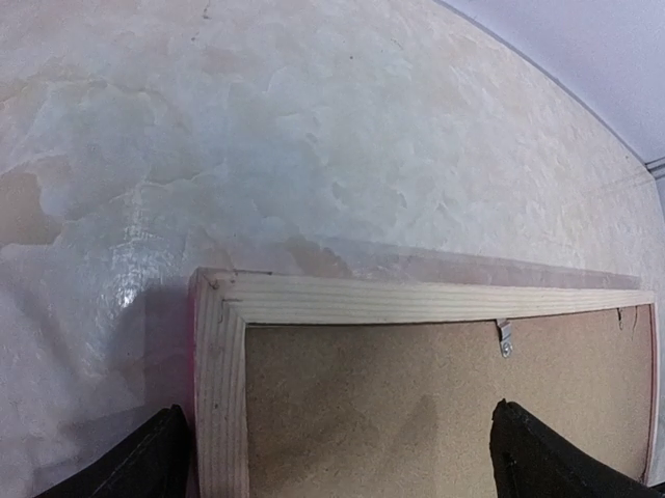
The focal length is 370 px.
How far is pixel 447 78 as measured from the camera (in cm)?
19.6

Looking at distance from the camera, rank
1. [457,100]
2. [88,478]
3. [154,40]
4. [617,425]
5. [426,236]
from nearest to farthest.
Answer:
[88,478] < [154,40] < [426,236] < [457,100] < [617,425]

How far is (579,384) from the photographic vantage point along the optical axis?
194mm

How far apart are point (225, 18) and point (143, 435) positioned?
159 millimetres

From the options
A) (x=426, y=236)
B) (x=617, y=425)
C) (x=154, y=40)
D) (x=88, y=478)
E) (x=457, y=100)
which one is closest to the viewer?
(x=88, y=478)

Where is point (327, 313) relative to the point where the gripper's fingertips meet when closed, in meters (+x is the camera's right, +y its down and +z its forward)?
(-0.003, -0.032, 0.015)

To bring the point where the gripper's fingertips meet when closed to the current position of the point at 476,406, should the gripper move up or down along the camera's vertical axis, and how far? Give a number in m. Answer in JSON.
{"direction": "down", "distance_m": 0.020}

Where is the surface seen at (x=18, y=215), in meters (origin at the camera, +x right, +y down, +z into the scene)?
(-0.099, -0.011, 0.085)

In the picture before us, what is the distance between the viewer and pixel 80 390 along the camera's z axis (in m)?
0.085

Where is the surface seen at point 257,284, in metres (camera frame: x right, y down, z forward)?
(-0.021, 0.010, 0.100)

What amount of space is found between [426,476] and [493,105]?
218mm

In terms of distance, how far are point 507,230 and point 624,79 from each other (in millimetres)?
324

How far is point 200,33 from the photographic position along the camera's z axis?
127 millimetres

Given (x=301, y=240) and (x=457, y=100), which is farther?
(x=457, y=100)

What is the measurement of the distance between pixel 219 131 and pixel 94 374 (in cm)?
9.2

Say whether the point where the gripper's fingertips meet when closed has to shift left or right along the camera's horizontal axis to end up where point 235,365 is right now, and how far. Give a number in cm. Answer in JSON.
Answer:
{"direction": "left", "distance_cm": 2.8}

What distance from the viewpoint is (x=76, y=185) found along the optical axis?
0.096 meters

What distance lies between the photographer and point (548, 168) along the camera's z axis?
0.767ft

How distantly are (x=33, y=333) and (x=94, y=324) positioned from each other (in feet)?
0.068

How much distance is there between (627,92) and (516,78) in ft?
0.773

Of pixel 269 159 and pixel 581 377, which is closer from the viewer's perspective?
pixel 269 159

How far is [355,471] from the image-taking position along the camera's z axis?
116 mm

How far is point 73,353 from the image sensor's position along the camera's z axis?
0.087m

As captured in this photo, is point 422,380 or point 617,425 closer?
point 422,380

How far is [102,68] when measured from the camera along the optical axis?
105 mm

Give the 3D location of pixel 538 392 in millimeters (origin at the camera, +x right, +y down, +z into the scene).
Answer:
(113, 79, 170)

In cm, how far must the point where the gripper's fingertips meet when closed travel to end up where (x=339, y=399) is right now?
2.4
